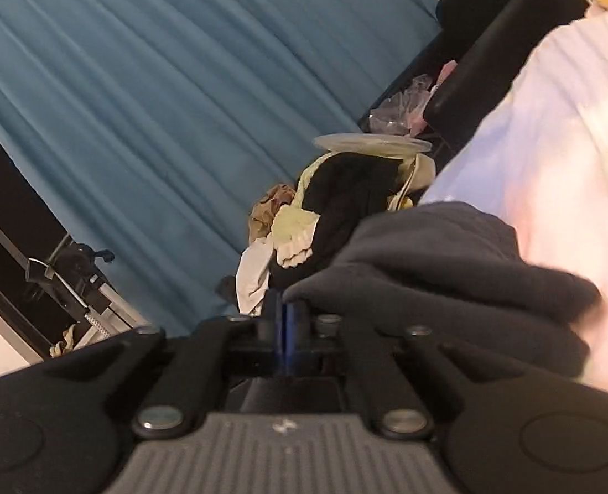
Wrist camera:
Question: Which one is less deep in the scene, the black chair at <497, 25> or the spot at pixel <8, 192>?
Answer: The nearer one is the black chair at <497, 25>.

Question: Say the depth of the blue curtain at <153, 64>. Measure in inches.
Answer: The camera is 52.4 in from the blue curtain at <153, 64>.

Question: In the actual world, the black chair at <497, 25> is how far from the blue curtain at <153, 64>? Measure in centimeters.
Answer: Estimated: 115.9 cm.

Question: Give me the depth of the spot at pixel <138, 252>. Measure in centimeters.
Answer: Depth: 142.6 cm.

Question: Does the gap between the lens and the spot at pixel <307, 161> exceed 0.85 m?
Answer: Yes

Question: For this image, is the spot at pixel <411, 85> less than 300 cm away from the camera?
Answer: Yes

